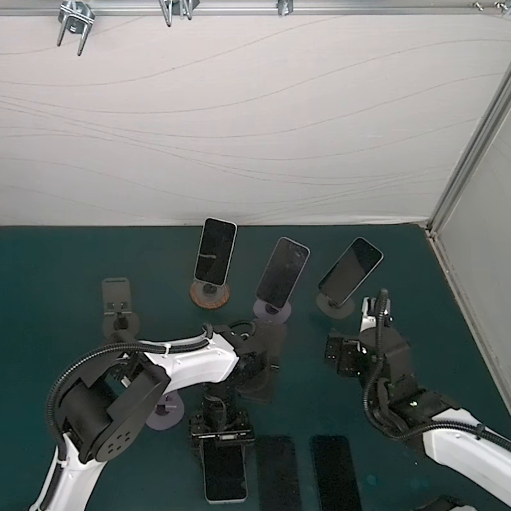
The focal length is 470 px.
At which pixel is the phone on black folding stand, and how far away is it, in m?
(339, 489), 0.822 m
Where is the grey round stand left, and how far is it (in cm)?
(120, 325), 105.8 cm
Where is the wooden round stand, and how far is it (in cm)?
(210, 296), 110.0 cm
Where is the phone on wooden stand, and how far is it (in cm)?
(221, 233), 100.8 cm
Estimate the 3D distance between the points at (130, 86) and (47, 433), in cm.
71.8
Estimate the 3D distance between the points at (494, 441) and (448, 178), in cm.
81.2
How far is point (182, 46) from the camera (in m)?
0.908
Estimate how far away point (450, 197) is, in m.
1.183
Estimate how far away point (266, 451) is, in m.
0.868
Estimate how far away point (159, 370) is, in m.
0.553
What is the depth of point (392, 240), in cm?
123.7
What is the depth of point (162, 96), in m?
0.978
